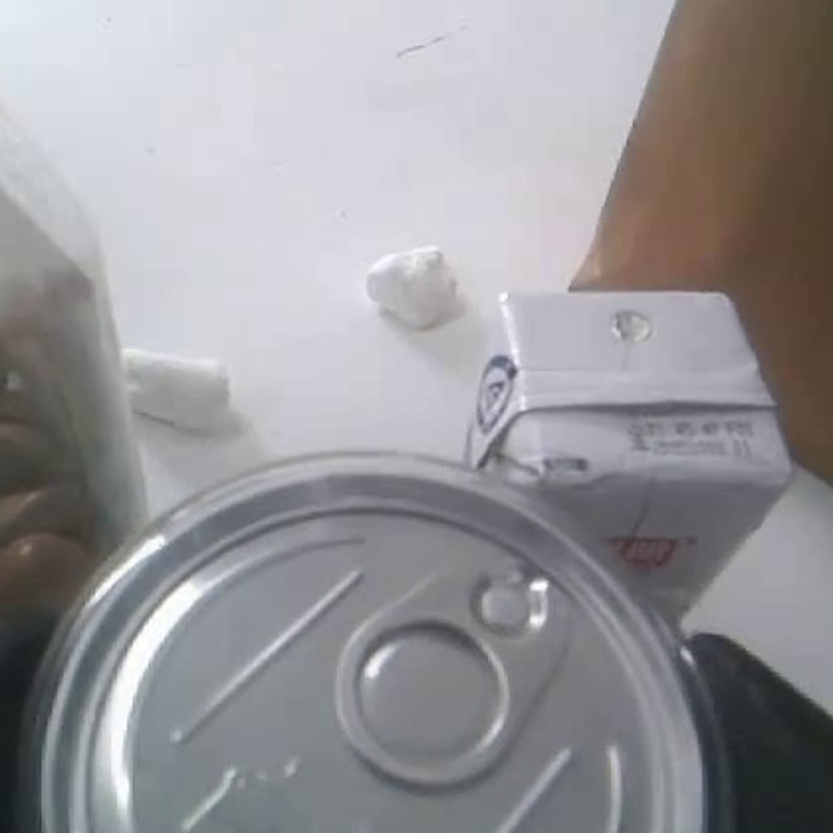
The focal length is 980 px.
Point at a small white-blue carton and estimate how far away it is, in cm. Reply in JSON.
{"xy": [629, 425], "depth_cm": 15.8}
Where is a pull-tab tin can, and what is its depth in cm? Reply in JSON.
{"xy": [371, 716], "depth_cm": 9.1}
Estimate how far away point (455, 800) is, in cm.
8.2
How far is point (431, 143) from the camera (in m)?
0.372
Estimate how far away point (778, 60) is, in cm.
22.2
